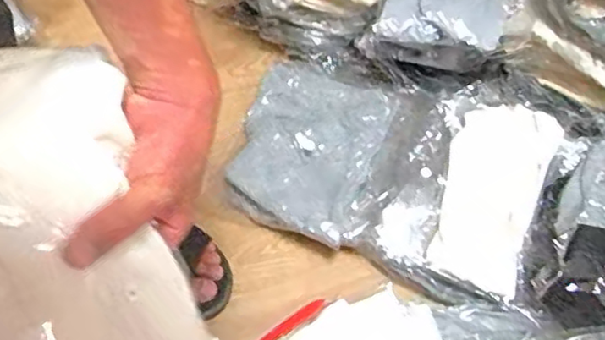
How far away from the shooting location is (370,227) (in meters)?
0.78

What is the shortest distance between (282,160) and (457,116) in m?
0.24

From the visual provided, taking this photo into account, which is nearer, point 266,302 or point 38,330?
point 38,330

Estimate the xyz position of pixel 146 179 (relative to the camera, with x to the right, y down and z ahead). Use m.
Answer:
(-0.094, 0.006, 0.393)

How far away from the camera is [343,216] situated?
790mm

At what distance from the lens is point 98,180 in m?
0.39

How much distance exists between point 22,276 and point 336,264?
0.53 metres

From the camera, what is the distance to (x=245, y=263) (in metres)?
0.86

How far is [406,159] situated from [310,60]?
0.732ft

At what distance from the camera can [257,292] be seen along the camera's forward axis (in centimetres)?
84.9

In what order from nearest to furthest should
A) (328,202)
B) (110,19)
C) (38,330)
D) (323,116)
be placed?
(38,330), (110,19), (328,202), (323,116)

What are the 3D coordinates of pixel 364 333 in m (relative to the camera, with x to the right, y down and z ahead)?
(0.047, 0.124, 0.487)

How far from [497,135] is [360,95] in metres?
0.20

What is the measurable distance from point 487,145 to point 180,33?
513 mm

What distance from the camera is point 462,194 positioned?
2.602 ft

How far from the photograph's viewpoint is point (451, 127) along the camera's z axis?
82.5cm

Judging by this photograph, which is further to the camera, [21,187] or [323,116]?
[323,116]

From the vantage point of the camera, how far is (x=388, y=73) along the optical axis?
0.91 meters

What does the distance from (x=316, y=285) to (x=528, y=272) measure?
0.893ft

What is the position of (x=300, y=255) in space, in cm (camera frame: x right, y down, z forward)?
(-0.2, 11.4, 85.8)

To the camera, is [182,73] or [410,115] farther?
[410,115]

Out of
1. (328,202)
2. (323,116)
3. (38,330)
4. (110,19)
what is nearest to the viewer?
(38,330)

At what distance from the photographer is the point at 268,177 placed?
2.790 feet
